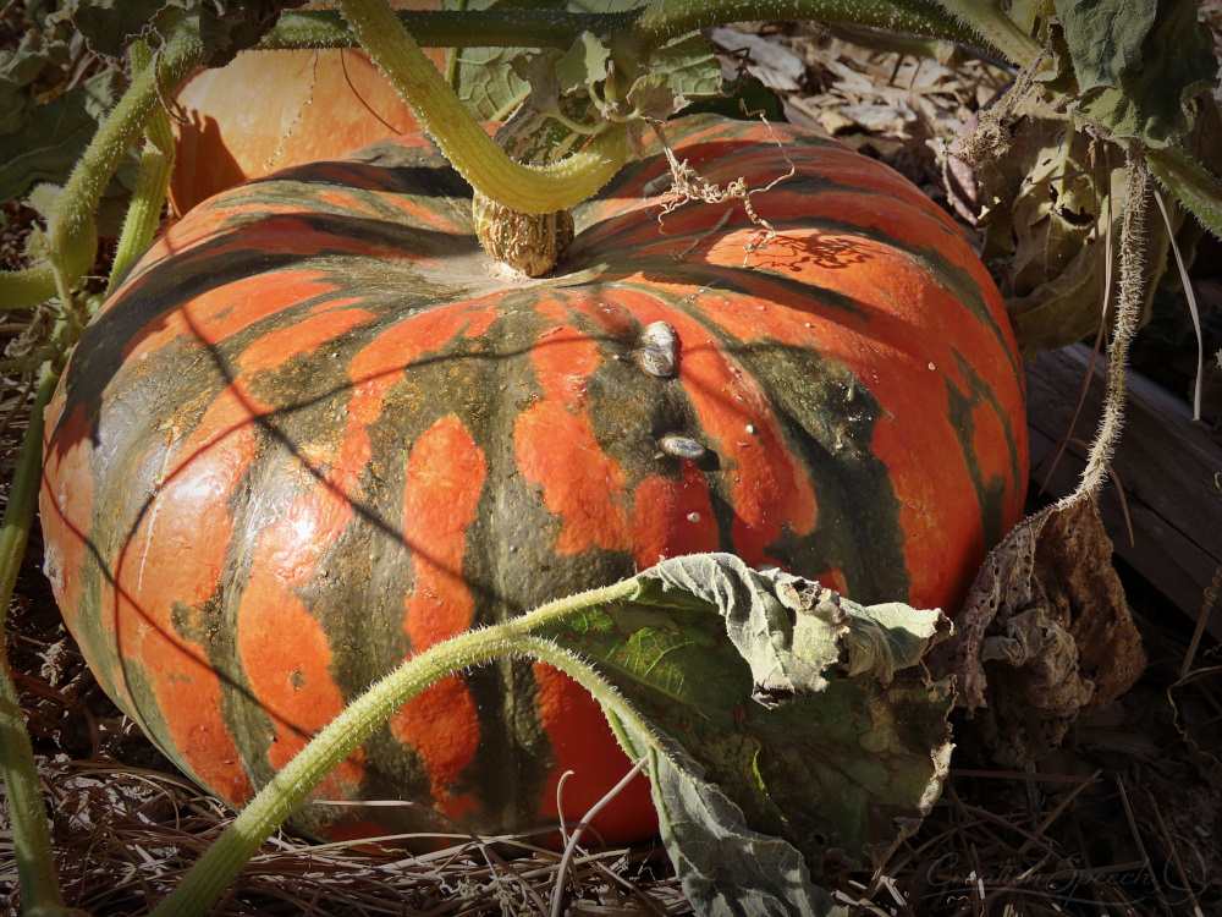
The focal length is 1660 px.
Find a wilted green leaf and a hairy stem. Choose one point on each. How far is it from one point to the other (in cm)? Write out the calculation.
Wilted green leaf: at (772, 723), depth ≈ 50.6 cm
Hairy stem: at (451, 27), depth ≈ 59.2 cm
Difference in the image plane ≈ 25.7 cm
Depth difference = 59.2 − 50.6 = 8.6 cm
Total distance = √(difference in the image plane² + depth difference²) = √(25.7² + 8.6²) = 27.1 cm
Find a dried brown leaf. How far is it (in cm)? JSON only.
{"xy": [1041, 636], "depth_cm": 54.0}
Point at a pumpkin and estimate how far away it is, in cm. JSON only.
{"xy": [502, 454], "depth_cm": 50.7}
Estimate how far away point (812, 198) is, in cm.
60.9
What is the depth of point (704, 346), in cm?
53.2
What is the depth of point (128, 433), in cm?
54.3
